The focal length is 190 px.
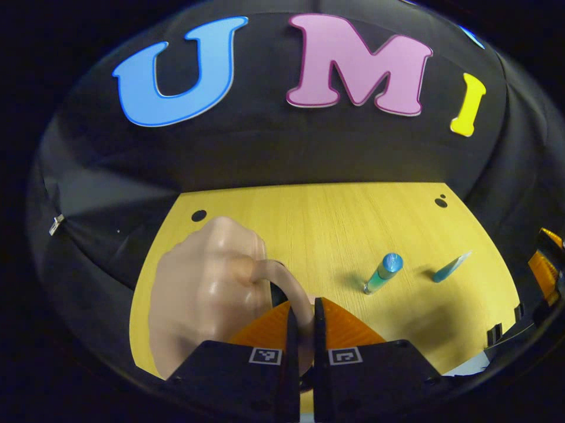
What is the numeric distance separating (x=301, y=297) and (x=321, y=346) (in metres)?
0.046

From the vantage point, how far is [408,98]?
0.311 metres

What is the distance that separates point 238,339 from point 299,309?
0.047 metres

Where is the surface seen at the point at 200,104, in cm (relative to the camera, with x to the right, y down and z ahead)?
(-20.4, -27.9, 34.9)

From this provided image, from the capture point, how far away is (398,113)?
0.354 meters

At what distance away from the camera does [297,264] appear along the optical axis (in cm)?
35.3

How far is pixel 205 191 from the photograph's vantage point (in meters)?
0.576

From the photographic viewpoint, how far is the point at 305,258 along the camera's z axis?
0.360 meters

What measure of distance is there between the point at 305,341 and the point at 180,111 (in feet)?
1.727

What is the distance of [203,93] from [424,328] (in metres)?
0.712

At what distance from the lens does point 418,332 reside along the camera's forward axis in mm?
206

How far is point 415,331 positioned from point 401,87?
1.964 ft

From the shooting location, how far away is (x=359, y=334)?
7.3 centimetres

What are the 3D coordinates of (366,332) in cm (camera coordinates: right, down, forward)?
(4.1, 7.3, 7.3)

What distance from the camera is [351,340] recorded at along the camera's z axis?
6.9 centimetres

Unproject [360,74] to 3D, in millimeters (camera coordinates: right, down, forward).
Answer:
(151, -344, 285)

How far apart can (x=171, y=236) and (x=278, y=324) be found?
0.442m

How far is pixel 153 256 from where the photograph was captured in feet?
1.269
